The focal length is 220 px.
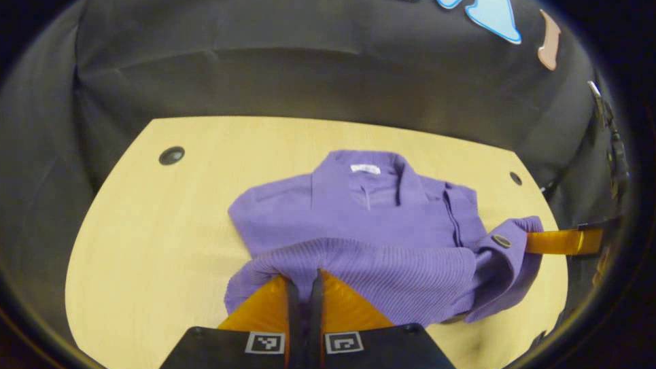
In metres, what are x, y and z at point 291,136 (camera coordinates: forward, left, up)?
(0.445, 0.077, 0.116)

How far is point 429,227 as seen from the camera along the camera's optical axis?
291 millimetres

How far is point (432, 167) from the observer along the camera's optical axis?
43.3cm

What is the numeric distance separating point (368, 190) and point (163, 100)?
58.8 cm

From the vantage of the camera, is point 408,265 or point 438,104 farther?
point 438,104

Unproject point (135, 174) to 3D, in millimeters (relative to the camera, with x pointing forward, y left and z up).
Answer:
(319, 395, 21)

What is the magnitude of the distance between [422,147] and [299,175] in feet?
1.03

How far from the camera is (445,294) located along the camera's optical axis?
0.14 meters

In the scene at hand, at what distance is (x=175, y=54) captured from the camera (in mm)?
326

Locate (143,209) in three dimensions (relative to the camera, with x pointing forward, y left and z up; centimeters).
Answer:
(27.5, 31.9, -5.2)

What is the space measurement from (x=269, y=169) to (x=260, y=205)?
0.347ft

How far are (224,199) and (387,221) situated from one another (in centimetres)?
25.0

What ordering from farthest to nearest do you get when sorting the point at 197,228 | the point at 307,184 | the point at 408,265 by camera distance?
the point at 307,184
the point at 197,228
the point at 408,265

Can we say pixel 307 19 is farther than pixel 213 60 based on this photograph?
No

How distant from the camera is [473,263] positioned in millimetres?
156

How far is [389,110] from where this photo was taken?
47.2 cm

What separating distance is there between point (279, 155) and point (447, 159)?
38.8cm

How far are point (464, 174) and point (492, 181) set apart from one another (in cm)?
10.3

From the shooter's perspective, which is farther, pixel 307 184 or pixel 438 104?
pixel 438 104

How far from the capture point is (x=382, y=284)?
0.461 feet

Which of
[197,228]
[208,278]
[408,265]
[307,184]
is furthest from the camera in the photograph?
[307,184]

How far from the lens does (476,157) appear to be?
1.628 ft

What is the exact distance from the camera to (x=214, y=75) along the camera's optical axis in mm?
389
